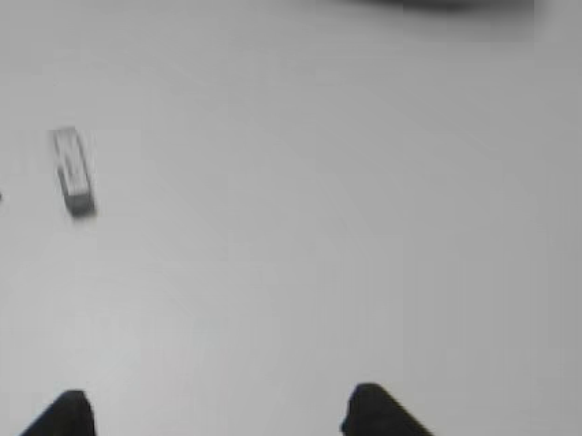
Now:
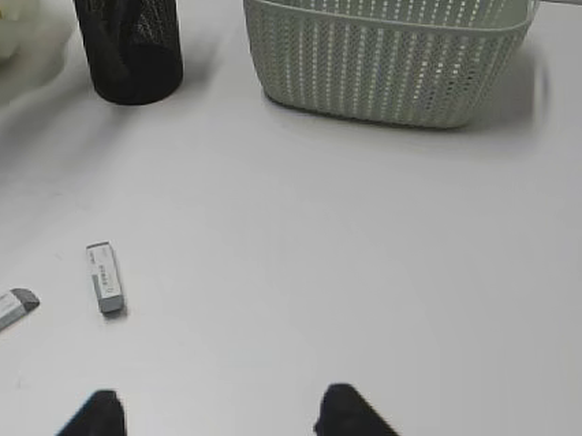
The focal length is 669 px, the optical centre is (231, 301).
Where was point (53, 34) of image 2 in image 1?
out of view
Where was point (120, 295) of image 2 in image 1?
[89, 194]
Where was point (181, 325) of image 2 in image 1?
[153, 226]
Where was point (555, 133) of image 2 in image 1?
[565, 18]
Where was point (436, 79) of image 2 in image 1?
out of view
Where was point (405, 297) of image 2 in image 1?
[392, 200]
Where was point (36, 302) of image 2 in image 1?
out of view
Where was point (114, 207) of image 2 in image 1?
[81, 90]
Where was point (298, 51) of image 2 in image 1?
out of view
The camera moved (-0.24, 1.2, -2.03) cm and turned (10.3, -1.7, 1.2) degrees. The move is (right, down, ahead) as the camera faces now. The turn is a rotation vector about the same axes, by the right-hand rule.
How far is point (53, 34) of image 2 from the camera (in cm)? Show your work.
In image 1: out of view, so can't triangulate
Estimated depth ≈ 57.7 cm
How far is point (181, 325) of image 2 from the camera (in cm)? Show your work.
In image 1: (153, 226)
Lens distortion: small
Without the rotation = (153, 226) rotated by (-10.3, 1.7, -1.2) degrees = (173, 348)
Shift in y = 348 − 325 = 23 px
Pixels from centre = 348 − 301 = 47 px
Depth = (focal length × move down − pixels from centre × move ahead) / shift = (669 × 1.2 − 47 × (-2.03)) / 23 = (802.8 − (-95.41)) / 23 = 898.21 / 23 = 39.1 cm
